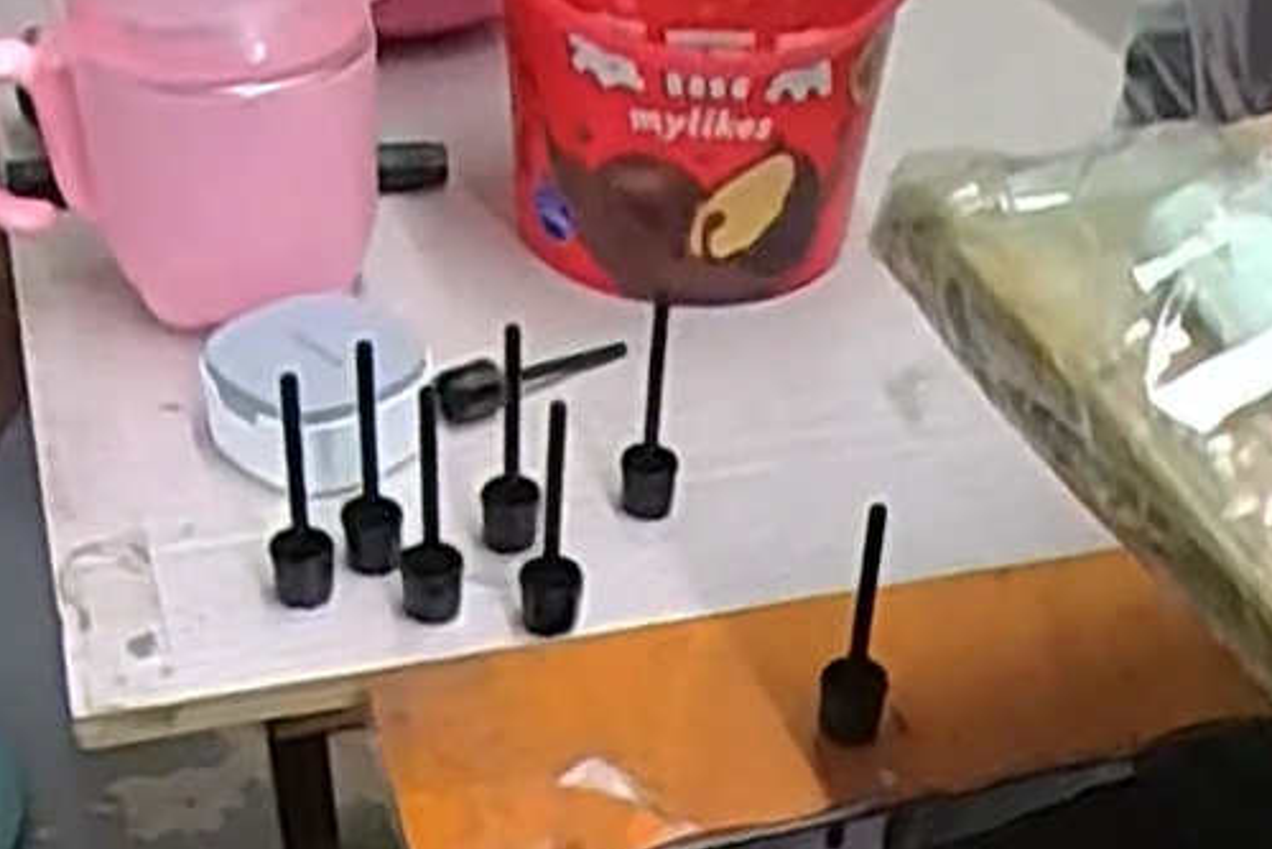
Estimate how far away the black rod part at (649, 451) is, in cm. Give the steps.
Edge pixels: (670, 303), (642, 522)
Actual span ~ 5.7 cm
Span in the image = sqrt((670 - 642)**2 + (522 - 303)**2) = 221 px
Focal length ~ 1900 px
Distance = focal length * actual span / span in the image = 1900 * 5.7 / 221 = 49.0 cm
